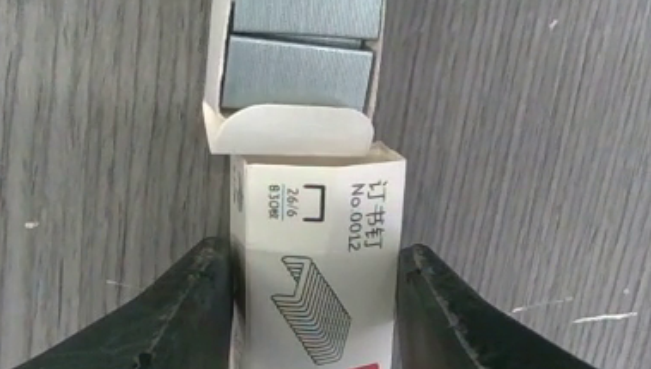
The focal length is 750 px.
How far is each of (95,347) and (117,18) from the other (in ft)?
0.216

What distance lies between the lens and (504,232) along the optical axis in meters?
0.166

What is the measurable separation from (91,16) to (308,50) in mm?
40

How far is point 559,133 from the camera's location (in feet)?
0.530

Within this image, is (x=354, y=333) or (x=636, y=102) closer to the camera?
(x=354, y=333)

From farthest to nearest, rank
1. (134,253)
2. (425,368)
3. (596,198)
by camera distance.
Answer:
(596,198) → (134,253) → (425,368)

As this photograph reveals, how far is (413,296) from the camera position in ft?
0.386

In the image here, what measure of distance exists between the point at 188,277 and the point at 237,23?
4.2 cm

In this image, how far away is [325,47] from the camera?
0.420 feet

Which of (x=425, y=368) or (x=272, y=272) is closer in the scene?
(x=425, y=368)

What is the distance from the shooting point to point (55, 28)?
13.1 centimetres

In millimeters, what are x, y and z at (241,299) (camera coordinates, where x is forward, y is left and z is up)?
(139, 16, -21)

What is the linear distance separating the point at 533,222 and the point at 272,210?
0.067m

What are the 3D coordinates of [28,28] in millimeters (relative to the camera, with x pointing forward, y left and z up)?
(130, 52, 28)

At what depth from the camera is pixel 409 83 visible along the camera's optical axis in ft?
0.492

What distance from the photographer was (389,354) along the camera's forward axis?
0.479ft

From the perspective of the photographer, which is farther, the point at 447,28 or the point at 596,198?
the point at 596,198

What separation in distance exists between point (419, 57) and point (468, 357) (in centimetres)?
7.7

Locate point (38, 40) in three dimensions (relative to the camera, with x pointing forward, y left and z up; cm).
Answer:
(13.1, 5.1, 2.6)

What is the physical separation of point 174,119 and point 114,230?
0.025 metres

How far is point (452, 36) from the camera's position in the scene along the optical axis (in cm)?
14.9

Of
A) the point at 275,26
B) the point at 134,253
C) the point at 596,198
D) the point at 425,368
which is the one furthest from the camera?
the point at 596,198

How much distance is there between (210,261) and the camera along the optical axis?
12.9cm
